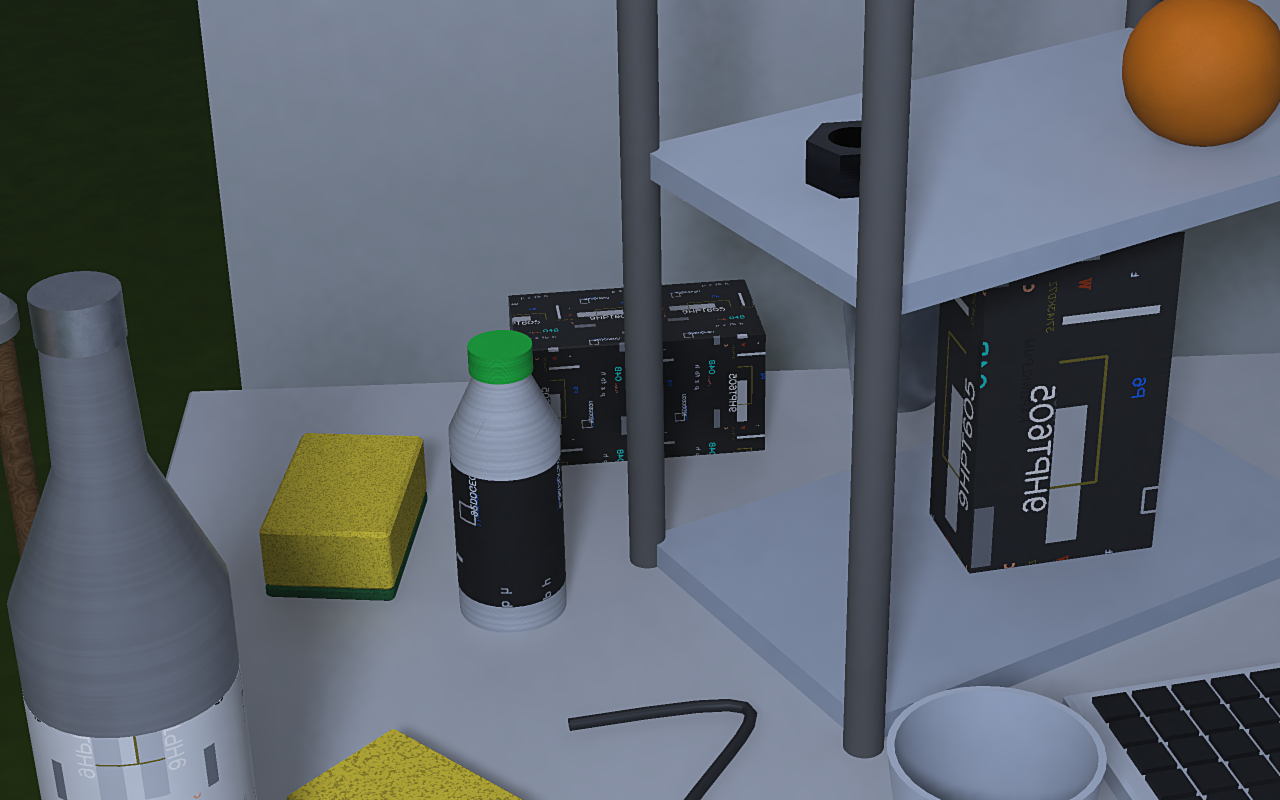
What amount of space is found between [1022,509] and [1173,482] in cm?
12.6

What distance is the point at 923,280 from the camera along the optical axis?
916 mm

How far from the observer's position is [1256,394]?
129.3cm

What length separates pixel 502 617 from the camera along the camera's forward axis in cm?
109.1

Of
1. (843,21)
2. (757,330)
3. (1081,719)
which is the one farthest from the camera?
(843,21)

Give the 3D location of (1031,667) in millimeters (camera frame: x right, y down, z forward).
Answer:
(181, 124, 1051)

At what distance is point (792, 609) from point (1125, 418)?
0.602 ft

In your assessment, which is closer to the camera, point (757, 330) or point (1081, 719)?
point (1081, 719)

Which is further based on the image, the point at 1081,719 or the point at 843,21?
the point at 843,21

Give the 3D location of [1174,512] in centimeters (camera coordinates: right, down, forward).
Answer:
(27.2, 5.7, 115.7)

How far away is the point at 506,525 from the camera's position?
3.496 feet

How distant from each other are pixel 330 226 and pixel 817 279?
66.8cm

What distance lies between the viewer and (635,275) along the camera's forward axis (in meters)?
1.067

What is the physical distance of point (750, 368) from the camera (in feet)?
4.005

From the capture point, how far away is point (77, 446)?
29.48 inches

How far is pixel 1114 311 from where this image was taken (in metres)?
1.058

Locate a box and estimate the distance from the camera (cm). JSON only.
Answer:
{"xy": [694, 368], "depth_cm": 121.7}

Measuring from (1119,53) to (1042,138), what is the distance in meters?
0.125
